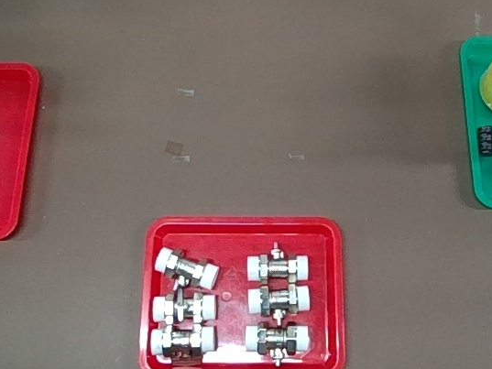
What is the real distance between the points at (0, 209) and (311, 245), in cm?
55.6
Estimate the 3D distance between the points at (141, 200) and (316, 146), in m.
0.335
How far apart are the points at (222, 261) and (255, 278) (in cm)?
7.1
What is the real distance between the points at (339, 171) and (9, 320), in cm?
62.7
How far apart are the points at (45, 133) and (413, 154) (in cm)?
68.8
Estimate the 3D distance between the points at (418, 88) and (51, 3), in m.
0.750
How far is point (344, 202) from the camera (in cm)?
107.9
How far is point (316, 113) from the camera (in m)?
1.132
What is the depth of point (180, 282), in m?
0.999
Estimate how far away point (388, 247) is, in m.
1.051
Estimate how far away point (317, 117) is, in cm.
112.6
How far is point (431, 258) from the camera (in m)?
1.044
